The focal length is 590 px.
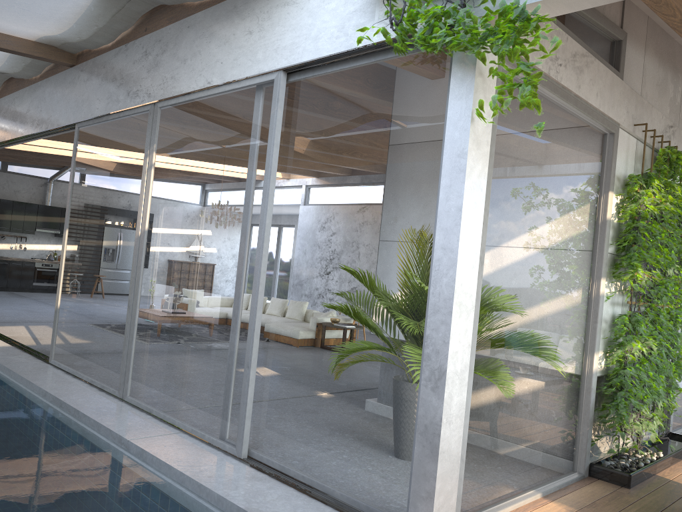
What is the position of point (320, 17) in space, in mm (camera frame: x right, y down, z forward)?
(-134, -1569, 3892)

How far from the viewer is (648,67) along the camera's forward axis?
490cm

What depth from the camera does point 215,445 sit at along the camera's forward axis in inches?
170

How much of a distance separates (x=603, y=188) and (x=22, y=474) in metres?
4.39

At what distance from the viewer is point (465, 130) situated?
119 inches

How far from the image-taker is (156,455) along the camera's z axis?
4.01 meters

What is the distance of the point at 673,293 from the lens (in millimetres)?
4917

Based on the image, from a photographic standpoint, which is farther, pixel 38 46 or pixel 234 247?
pixel 38 46

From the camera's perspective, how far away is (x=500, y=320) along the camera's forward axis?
11.3 feet

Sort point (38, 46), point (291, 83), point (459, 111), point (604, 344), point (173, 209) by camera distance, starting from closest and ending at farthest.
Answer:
point (459, 111) < point (291, 83) < point (604, 344) < point (173, 209) < point (38, 46)

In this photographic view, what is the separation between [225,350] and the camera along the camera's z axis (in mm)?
4337

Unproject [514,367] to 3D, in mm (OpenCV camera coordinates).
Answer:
(1057, 675, 3597)

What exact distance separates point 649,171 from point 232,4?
3594 mm

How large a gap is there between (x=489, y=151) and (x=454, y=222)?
457mm

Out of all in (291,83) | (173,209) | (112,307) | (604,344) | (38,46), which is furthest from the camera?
(38,46)

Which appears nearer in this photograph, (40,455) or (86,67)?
(40,455)

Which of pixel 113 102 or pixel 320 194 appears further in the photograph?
pixel 113 102

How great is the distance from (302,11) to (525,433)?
3.16 metres

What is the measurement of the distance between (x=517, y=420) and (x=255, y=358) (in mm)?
1776

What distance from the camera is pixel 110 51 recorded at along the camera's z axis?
20.4 ft

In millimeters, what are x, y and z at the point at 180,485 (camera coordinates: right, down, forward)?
(-1002, 1431, 3694)

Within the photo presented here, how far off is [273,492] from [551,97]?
9.85 feet

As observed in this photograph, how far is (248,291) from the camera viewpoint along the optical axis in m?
4.21
